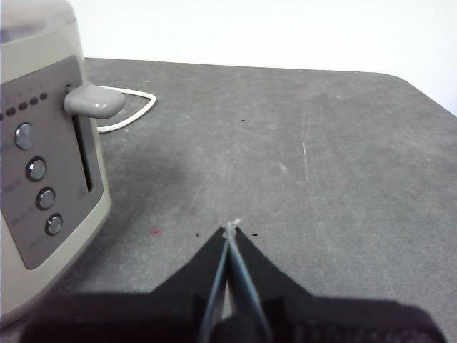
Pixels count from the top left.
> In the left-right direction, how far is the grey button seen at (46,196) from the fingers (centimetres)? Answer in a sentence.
Measured sideways from the fingers, the position of the grey button seen at (46,196) is 11.0 cm left.
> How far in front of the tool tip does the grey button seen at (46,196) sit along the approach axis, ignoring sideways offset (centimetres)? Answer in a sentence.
For the fingertips to be even with the grey button seen at (46,196), the arm must advance 5.7 cm.
